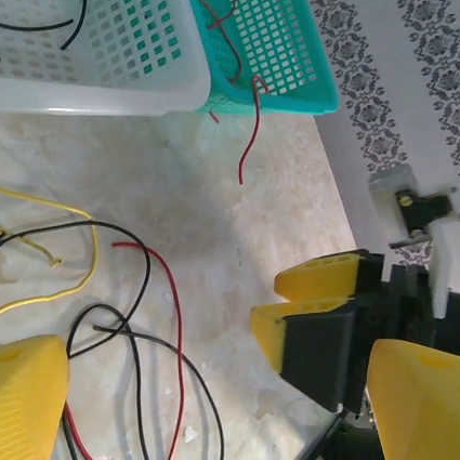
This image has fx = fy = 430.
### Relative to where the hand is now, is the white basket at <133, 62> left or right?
Left for the white basket at <133, 62>.

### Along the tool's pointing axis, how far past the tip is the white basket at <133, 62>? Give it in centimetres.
That'd be 29.6cm.

